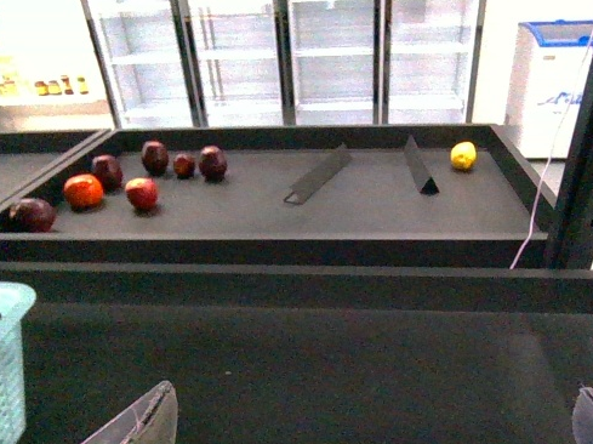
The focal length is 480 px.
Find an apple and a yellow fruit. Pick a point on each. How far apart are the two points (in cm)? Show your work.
Apple: pixel (155, 158), depth ≈ 135.1 cm
Yellow fruit: pixel (462, 154), depth ≈ 131.4 cm
Gap in the image plane ≈ 85.1 cm
Depth gap = 135.1 − 131.4 = 3.7 cm
Total distance = √(gap in the image plane² + depth gap²) = √(85.1² + 3.7²) = 85.2 cm
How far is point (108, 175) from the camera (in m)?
1.26
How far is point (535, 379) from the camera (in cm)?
67.5
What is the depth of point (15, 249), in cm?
93.1
